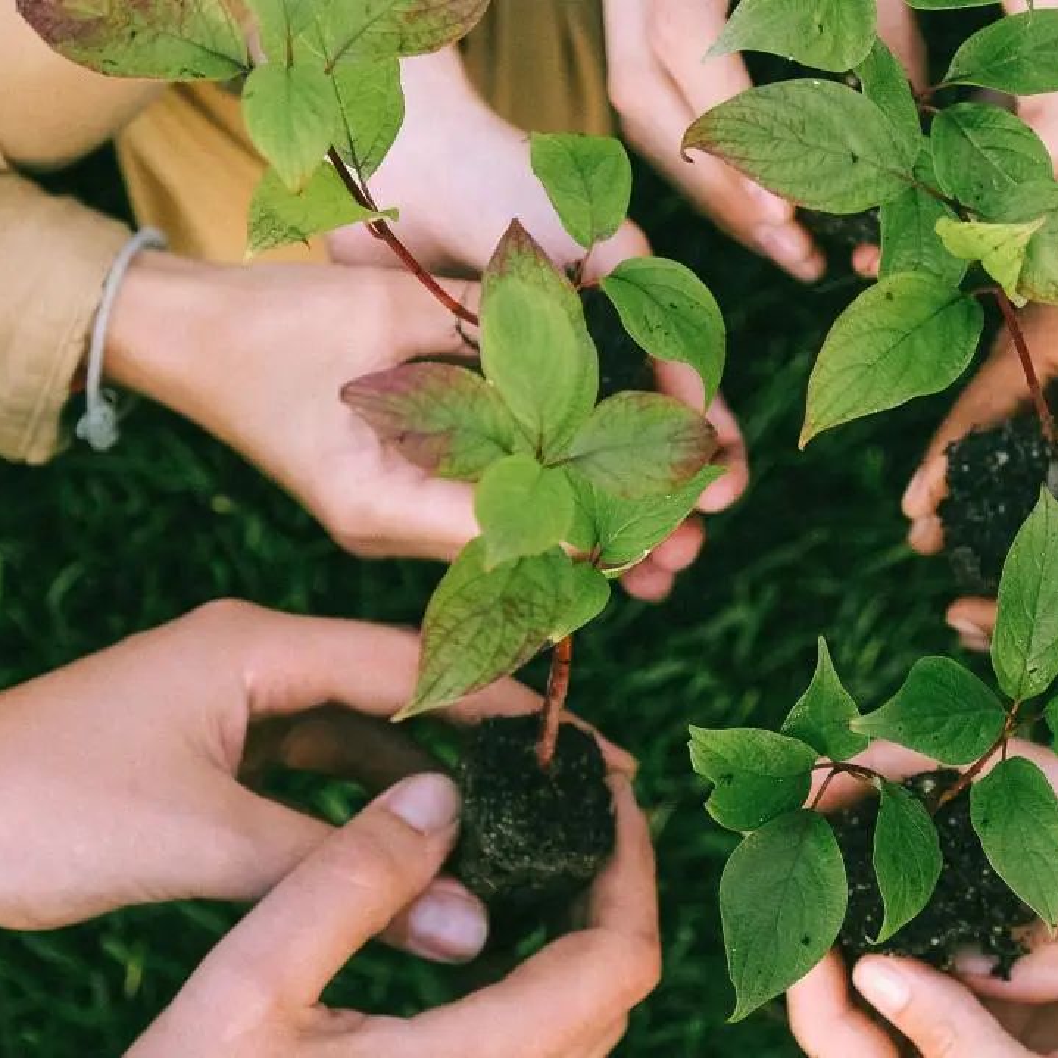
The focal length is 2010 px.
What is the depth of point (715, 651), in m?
0.662
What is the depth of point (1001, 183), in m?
0.445
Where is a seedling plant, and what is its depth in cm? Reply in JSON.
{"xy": [914, 818], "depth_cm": 44.3}
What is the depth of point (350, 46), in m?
0.403
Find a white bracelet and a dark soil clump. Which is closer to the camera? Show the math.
White bracelet: pixel (94, 395), depth ≈ 61.7 cm
Dark soil clump: pixel (952, 898), depth ≈ 54.1 cm
Depths: 54.1 < 61.7
Answer: dark soil clump
